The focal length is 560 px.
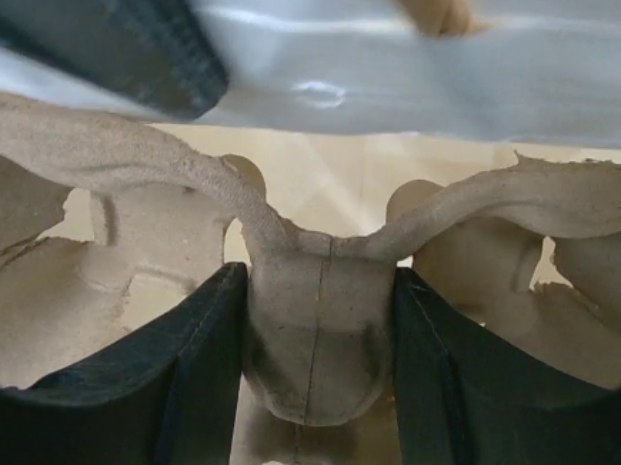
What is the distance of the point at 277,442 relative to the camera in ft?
0.468

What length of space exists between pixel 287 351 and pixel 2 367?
2.91 inches

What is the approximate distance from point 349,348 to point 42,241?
0.284ft

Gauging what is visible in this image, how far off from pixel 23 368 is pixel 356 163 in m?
0.163

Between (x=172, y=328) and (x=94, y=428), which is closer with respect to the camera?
(x=94, y=428)

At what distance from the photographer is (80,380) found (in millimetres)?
75

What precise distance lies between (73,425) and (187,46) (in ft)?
0.130

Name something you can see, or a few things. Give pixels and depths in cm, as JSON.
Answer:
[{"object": "pulp carrier", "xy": [0, 210], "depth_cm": 13.8}]

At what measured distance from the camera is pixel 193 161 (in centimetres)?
11.0

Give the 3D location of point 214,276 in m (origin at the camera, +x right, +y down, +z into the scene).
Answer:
(-0.022, 0.010, 0.134)

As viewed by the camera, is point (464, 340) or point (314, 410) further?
point (314, 410)

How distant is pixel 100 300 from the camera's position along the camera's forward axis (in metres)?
0.152

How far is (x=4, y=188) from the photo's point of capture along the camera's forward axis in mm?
137

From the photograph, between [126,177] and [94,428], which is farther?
[126,177]

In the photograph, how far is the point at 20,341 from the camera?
0.475 feet

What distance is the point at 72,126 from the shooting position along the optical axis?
4.32 inches

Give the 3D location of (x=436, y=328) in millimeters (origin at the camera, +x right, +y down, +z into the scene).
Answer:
(22, 17, 99)

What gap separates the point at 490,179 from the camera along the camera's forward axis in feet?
0.359
